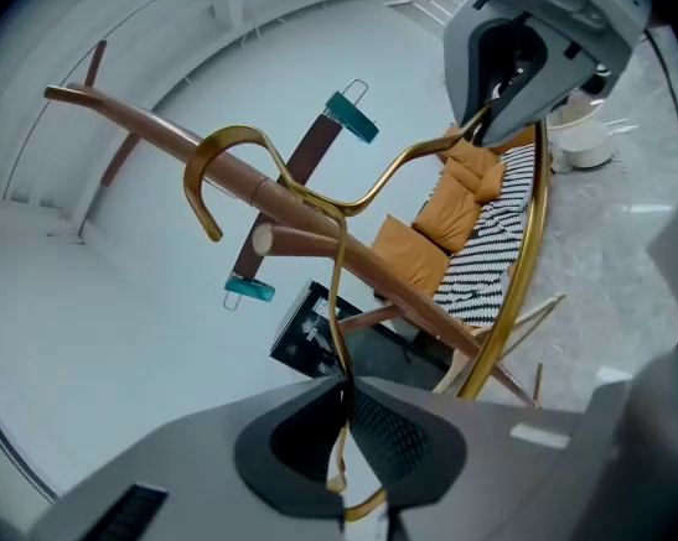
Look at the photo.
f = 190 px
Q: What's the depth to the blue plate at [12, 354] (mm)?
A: No blue plate in view, so I can't say.
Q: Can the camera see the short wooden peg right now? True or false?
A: true
